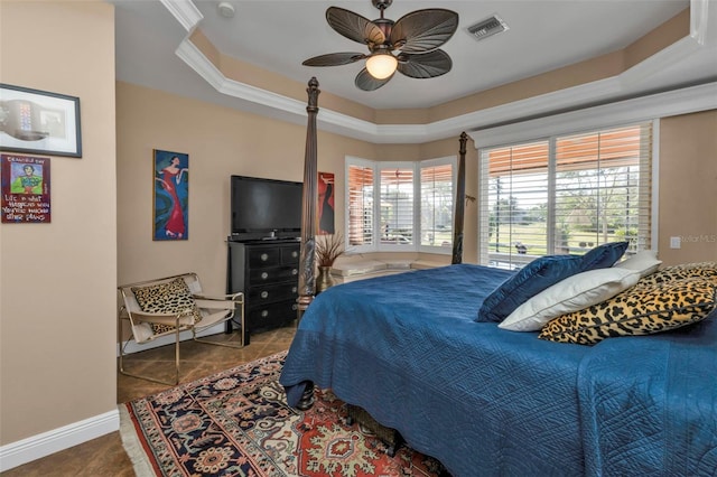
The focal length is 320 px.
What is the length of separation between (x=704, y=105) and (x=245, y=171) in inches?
183

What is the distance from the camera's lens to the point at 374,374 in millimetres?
1711

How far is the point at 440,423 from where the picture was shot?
1.39m

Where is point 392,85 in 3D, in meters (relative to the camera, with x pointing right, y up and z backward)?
(0.44, 1.97, -4.17)

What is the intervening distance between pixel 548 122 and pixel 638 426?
3.83m

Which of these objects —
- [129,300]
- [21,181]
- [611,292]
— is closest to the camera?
[611,292]

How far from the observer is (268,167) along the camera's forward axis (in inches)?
165

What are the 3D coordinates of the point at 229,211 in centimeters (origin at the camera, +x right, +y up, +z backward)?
(-155, 33, -388)

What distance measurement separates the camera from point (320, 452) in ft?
5.81

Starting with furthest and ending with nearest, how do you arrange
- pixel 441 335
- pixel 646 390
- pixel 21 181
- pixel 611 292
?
pixel 21 181, pixel 441 335, pixel 611 292, pixel 646 390

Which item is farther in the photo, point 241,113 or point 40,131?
point 241,113

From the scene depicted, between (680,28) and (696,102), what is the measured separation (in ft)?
2.42

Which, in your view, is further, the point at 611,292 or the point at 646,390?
the point at 611,292

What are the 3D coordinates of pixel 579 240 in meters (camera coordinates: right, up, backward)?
(2.53, -0.02, -3.70)

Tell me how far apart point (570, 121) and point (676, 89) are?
873mm

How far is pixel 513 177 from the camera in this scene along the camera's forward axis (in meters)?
4.27

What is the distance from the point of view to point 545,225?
3982 millimetres

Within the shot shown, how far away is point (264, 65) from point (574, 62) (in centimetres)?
341

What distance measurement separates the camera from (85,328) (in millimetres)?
1918

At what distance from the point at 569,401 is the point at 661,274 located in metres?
0.94

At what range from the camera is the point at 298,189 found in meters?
4.25

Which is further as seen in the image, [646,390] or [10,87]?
[10,87]

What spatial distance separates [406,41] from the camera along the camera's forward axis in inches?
85.5
